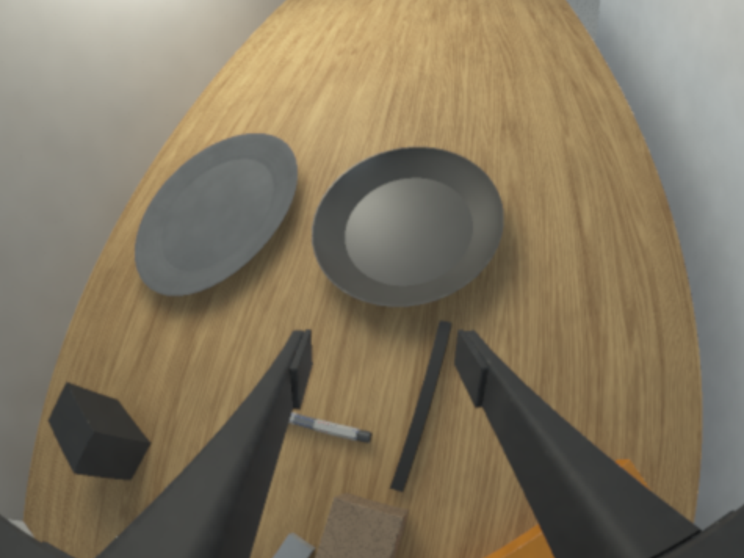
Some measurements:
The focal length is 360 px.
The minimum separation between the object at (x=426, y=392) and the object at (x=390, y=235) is 1.9 centimeters.
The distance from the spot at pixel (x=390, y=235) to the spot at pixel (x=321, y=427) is 19.5 centimeters.
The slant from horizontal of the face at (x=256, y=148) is 21°.
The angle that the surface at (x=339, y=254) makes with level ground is 33°.
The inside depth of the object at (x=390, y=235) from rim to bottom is 2.1 centimeters.
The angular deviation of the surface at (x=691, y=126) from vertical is 0°.
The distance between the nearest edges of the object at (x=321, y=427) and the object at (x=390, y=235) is 10.6 centimeters.
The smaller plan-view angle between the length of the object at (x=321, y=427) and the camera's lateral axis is 12°.
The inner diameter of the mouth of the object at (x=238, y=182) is 26.8 centimeters.
